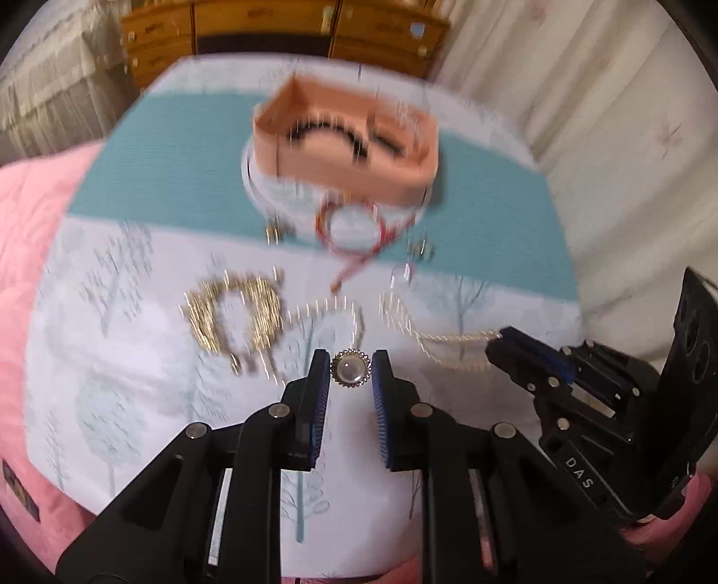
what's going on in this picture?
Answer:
a black gripper is reaching over a small table with a teal and white tree-patterned cover, where jewelry is laid out around a container, and another black robot gripper is at the right.
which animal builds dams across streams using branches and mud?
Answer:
a beaver
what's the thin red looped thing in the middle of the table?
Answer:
a red cord bracelet
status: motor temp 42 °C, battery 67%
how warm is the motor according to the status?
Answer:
the motor is at 42 °c.
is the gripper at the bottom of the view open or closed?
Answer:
partly closed, with a small gap
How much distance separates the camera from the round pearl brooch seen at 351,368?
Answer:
5.3in
